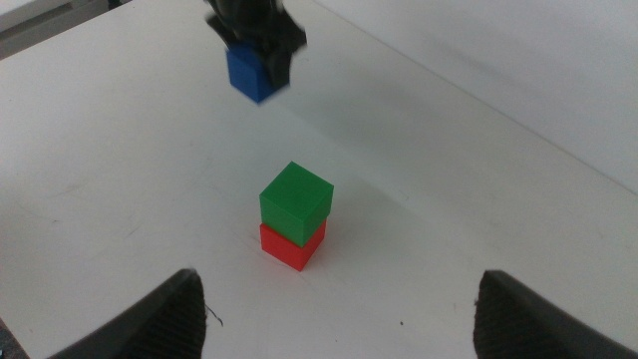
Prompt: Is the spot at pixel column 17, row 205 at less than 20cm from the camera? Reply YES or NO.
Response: NO.

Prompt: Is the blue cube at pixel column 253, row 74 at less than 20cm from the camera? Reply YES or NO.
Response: NO.

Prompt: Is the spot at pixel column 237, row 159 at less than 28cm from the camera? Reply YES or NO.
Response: NO.

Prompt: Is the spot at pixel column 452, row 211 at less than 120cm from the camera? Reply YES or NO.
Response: YES.

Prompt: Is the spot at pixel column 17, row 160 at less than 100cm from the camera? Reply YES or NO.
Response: YES.

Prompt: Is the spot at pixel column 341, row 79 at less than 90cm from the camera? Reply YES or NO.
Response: YES.

